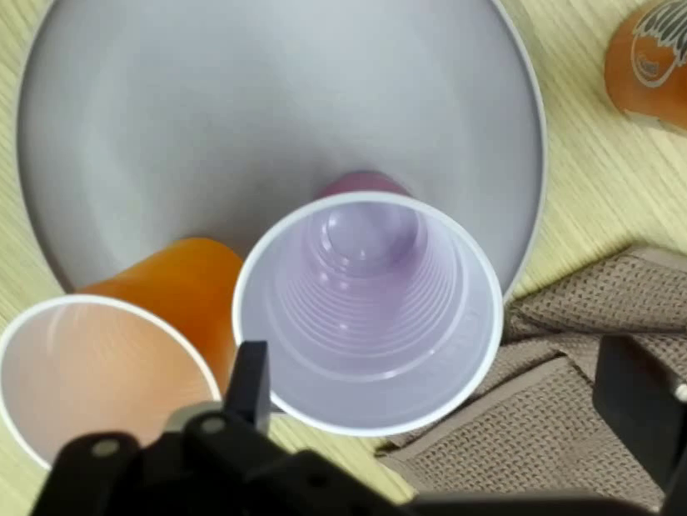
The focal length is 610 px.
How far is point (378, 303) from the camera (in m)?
0.30
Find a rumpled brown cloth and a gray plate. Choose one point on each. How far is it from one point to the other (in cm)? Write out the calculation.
Rumpled brown cloth: at (546, 425), depth ~ 33.0 cm
Gray plate: at (246, 83), depth ~ 29.5 cm
Difference in the image plane ~ 23.3 cm
Depth difference = 33.0 - 29.5 = 3.5 cm
Total distance = sqrt(difference in the image plane**2 + depth difference**2) = sqrt(23.3**2 + 3.5**2) = 23.6 cm
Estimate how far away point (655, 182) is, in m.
0.29
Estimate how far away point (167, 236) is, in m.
0.33
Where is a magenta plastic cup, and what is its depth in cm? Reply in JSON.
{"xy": [367, 312], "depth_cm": 29.6}
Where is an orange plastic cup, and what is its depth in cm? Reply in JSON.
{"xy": [101, 368], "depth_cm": 28.4}
